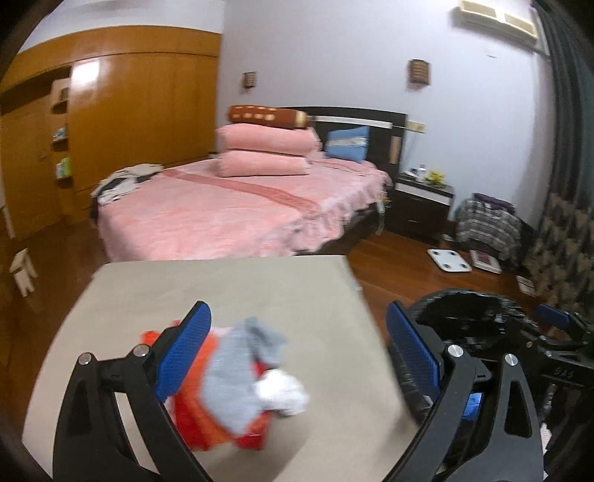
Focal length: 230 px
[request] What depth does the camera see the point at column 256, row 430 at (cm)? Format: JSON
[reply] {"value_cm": 17.0}
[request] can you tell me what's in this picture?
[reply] it's a bedroom with a bed covered in pink bedding, a pale table holding a pile of crumpled cloths, and a bin lined with a black bag, with black and blue gripper fingers in front.
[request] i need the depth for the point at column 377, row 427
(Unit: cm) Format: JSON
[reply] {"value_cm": 18.3}
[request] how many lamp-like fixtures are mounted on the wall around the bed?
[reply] there are two of them.
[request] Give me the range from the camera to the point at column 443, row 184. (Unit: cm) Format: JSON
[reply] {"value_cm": 161.0}
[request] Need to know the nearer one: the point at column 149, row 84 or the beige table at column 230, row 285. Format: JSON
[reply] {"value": "beige table at column 230, row 285"}
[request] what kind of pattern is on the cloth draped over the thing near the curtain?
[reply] it has a checked, plaid-like pattern.
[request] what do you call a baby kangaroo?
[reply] a joey
